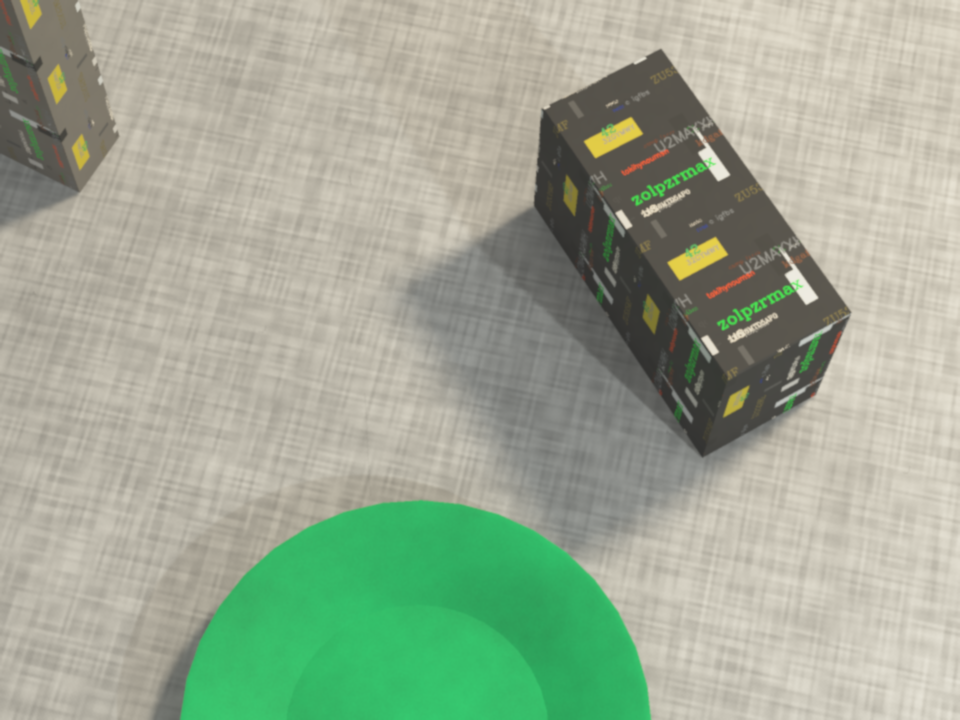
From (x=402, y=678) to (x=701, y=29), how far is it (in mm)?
378

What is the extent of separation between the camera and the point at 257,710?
88.2cm

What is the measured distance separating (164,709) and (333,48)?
353 mm

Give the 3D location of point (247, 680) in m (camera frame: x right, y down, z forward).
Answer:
(-0.103, 0.142, 0.884)

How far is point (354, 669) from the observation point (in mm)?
895

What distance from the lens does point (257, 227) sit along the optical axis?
98.8 cm

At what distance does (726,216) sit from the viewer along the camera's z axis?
88.7 cm

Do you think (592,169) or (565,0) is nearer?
(592,169)

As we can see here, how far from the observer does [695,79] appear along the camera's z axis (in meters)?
1.03

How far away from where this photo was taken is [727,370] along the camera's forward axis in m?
0.86

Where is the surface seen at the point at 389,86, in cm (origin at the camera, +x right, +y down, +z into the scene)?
(-4.6, -14.0, 102.2)

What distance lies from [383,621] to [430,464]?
0.08 m

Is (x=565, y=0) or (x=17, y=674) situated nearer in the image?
(x=17, y=674)

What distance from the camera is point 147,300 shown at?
3.187 feet

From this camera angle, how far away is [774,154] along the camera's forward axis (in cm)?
100.9

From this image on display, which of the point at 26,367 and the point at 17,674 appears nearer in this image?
the point at 17,674

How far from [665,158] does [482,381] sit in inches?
5.63
